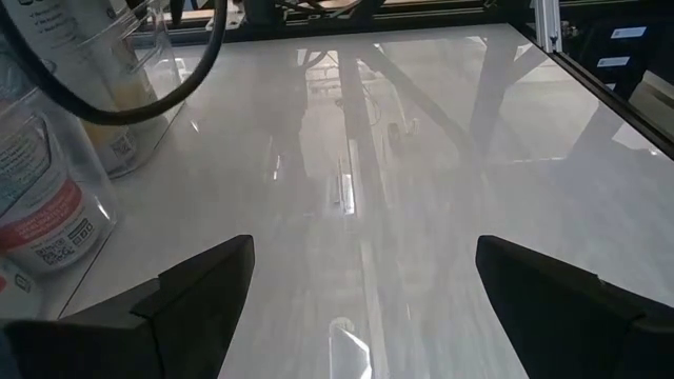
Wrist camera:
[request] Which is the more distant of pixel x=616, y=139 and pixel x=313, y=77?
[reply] pixel x=313, y=77
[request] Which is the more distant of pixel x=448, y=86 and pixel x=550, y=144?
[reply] pixel x=448, y=86
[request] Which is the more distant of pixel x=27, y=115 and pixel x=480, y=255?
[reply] pixel x=27, y=115
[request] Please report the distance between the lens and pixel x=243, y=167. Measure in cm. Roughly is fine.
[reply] ~29 cm
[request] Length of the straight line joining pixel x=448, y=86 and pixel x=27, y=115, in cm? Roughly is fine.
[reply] ~35 cm
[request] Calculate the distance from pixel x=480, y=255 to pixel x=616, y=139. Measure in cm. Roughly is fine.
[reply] ~27 cm
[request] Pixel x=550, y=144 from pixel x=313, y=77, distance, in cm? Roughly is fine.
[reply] ~26 cm
